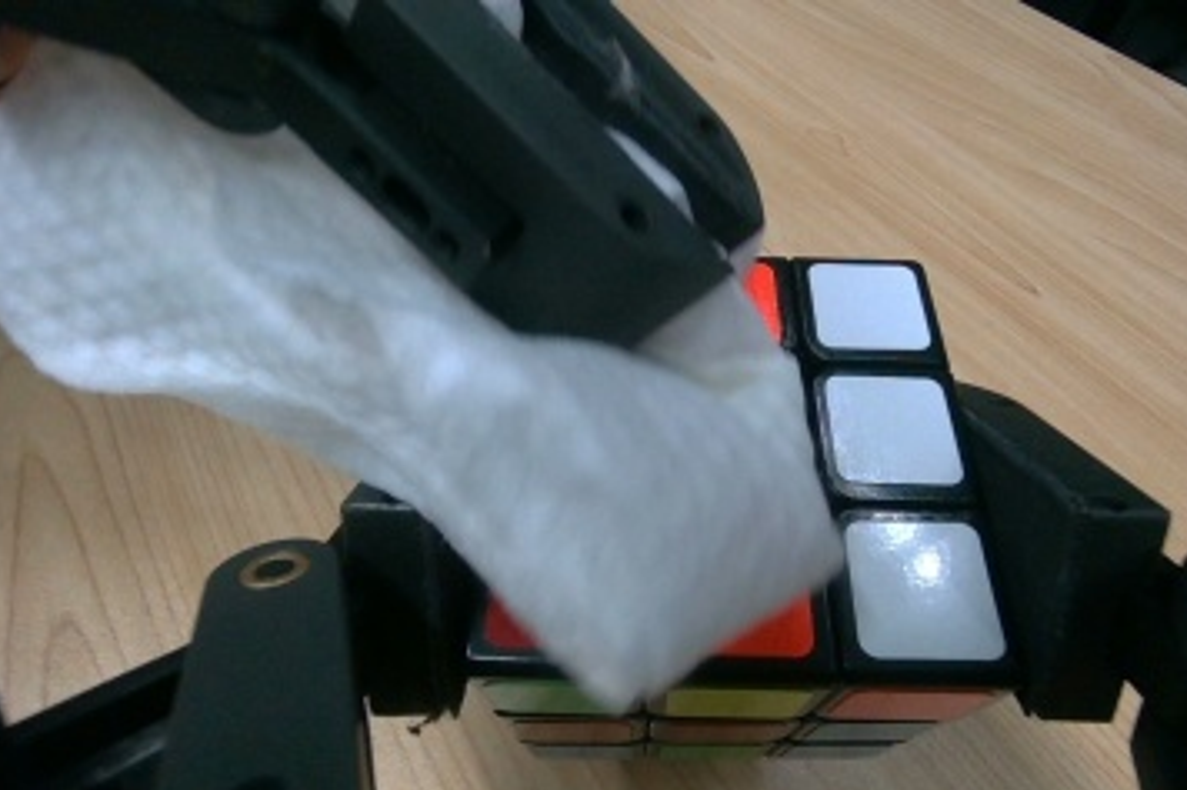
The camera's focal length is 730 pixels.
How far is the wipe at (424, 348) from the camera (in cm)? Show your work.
Physical size ≈ 8.8 cm
Edge pixels: (3, 97), (819, 583)
Apparent size = √((819 − 3)² + (583 − 97)²) = 950 px
Depth = focal length × physical size / apparent size = 730 × 8.8 / 950 = 6.8 cm
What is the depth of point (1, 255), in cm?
7.0
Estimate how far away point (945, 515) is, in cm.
8.0
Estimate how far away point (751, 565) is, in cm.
7.7
